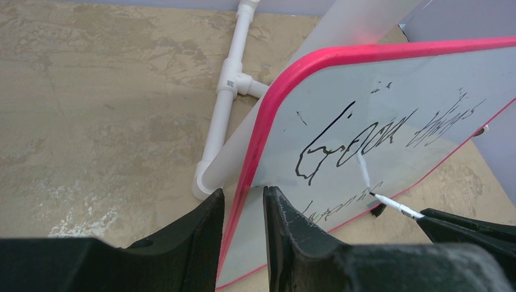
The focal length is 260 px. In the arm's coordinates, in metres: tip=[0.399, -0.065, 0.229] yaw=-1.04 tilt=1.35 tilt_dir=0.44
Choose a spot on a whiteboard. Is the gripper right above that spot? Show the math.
Whiteboard: pixel (395, 101)
Spot straight below the gripper: (248, 191)
Error right in the image: about 0.071 m
Error up in the image: about 0.045 m
Image right, in the arm's axes = (cos(yaw), sin(yaw)) = (cos(-1.04), sin(-1.04)) = (0.506, -0.862)
Image up, in the arm's axes = (-sin(yaw), cos(yaw)) = (0.862, 0.506)
Move = error right * image right + error up * image up = 0.071 * (0.506, -0.862) + 0.045 * (0.862, 0.506) = (0.075, -0.038) m
New position = tip + move = (0.399, -0.065) + (0.075, -0.038) = (0.474, -0.103) m
Distance to move = sqrt(0.075^2 + (-0.038)^2) = 0.084 m
Lined up (within 0.02 m)? 0.084 >= 0.02, so no
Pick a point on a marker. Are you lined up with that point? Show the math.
Marker: pixel (414, 213)
Spot straight below the gripper: (248, 191)
Error right in the image: about 0.232 m
Error up in the image: about 0.026 m (as if seen from straight overhead; perspective puts the point's pixel below the landing spot)
Image right, in the arm's axes = (cos(yaw), sin(yaw)) = (cos(-1.04), sin(-1.04)) = (0.506, -0.862)
Image up, in the arm's axes = (-sin(yaw), cos(yaw)) = (0.862, 0.506)
Move = error right * image right + error up * image up = 0.232 * (0.506, -0.862) + 0.026 * (0.862, 0.506) = (0.140, -0.187) m
New position = tip + move = (0.399, -0.065) + (0.140, -0.187) = (0.539, -0.252) m
Distance to move = sqrt(0.140^2 + (-0.187)^2) = 0.234 m
Lined up (within 0.02 m)? 0.234 >= 0.02, so no
